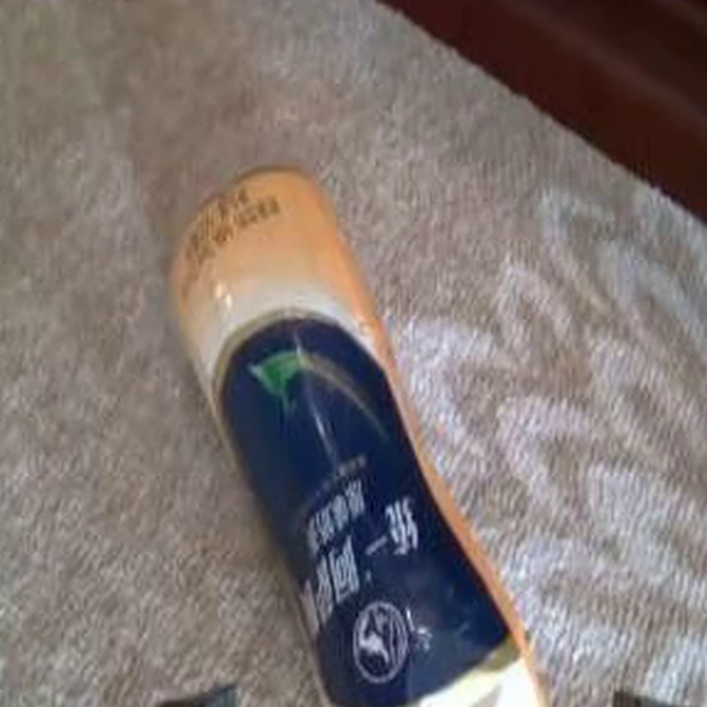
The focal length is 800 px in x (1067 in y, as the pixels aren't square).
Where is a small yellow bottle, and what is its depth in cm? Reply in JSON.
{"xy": [433, 700], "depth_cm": 20.9}
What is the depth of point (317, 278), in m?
0.26
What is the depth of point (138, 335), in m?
0.31
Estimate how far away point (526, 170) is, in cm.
37.8
